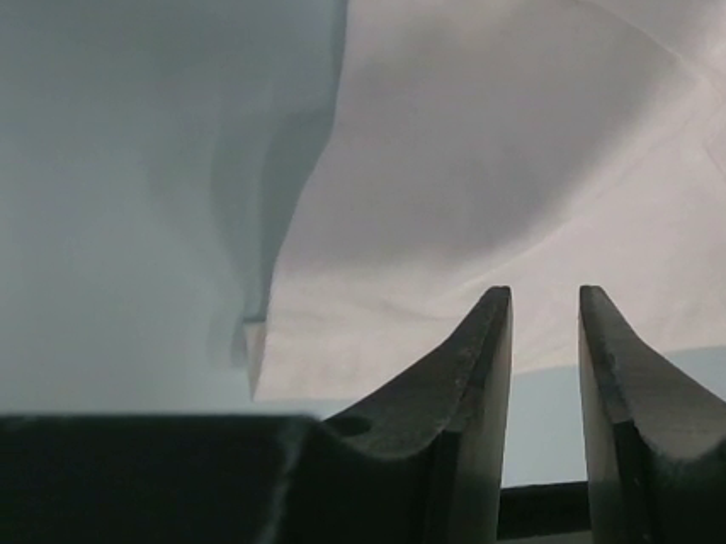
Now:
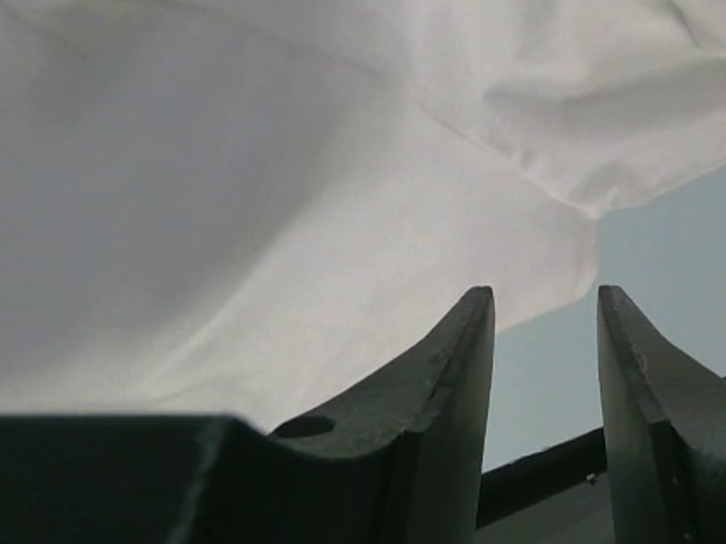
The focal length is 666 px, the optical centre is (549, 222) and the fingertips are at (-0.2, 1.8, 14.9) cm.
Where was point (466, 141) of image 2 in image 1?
[717, 171]
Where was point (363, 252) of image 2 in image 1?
[606, 242]
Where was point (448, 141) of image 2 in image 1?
[704, 166]
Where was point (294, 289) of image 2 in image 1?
[549, 258]
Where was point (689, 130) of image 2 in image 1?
out of view
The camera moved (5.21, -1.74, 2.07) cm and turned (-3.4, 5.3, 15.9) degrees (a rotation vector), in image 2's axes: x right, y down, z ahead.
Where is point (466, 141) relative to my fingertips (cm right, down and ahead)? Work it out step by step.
Same point in image 1: (717, 171)
Lens distortion: small
With the camera's turn undone = (717, 171) rotated by (3.4, -5.3, -15.9) degrees = (629, 97)
Parallax in x = 629 - 466 = 163 px
Pixels from centre = 629 - 549 = 80 px
Depth = (focal length · move right - pixels from centre · move ahead) / parallax = (666 · 5.21 - 80 · 2.07) / 163 = (3469.86 - 165.6) / 163 = 3304.26 / 163 = 20.3 cm
Right of the camera = (x - centre x) · depth / focal length = (466 - 549) · 20.3 / 666 = -2.5 cm
Down from the camera = (y - centre y) · depth / focal length = (141 - 222) · 20.3 / 666 = -2.5 cm
From the fingertips = (right, down, depth) - fingertips = (-2.5, -2.5, 20.3) - (-0.2, 1.8, 14.9) = (-2.3, -4.3, 5.4) cm
Between the fingers? no
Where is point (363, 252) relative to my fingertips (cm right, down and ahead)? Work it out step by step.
Same point in image 1: (606, 242)
Lens distortion: small
With the camera's turn undone = (606, 242) rotated by (3.4, -5.3, -15.9) degrees = (543, 195)
Parallax in x = 543 - 363 = 180 px
Pixels from centre = 543 - 549 = -6 px
Depth = (focal length · move right - pixels from centre · move ahead) / parallax = (666 · 5.21 - (-6) · 2.07) / 180 = (3469.86 - (-12.42)) / 180 = 3482.28 / 180 = 19.3 cm
Right of the camera = (x - centre x) · depth / focal length = (363 - 549) · 19.3 / 666 = -5.4 cm
Down from the camera = (y - centre y) · depth / focal length = (252 - 222) · 19.3 / 666 = 0.9 cm
From the fingertips = (right, down, depth) - fingertips = (-5.4, 0.9, 19.3) - (-0.2, 1.8, 14.9) = (-5.2, -0.9, 4.4) cm
Between the fingers? no
